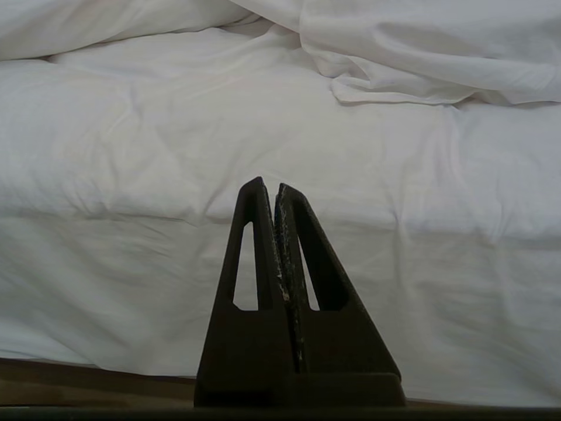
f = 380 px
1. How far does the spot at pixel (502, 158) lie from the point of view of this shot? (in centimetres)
Depth: 32.3 cm.
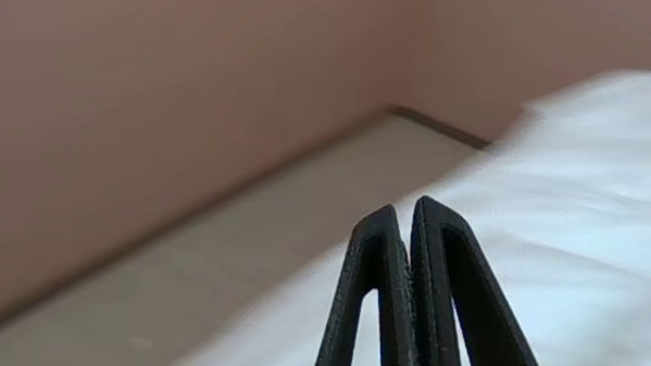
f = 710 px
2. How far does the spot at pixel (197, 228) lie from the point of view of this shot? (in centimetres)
Depth: 170.6 cm.
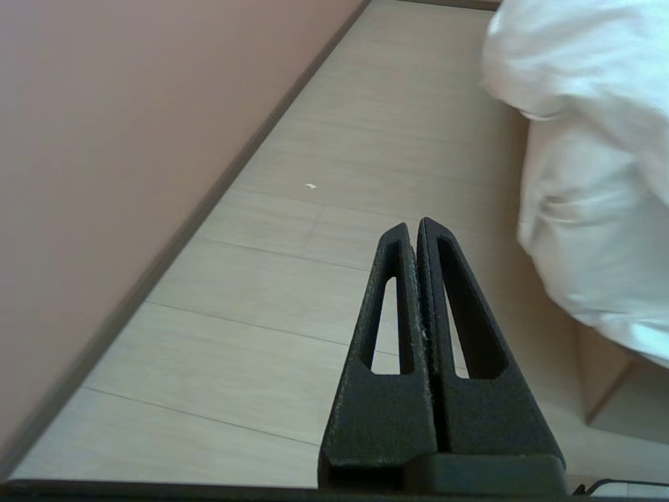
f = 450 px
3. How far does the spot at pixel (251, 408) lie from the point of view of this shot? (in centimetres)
Depth: 79.3 cm.
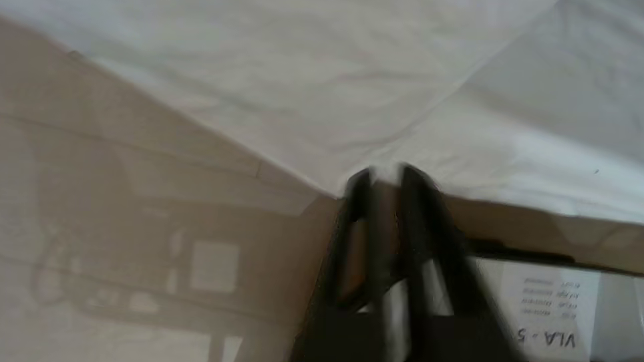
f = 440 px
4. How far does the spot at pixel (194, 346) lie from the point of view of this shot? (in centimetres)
Depth: 65.6 cm.
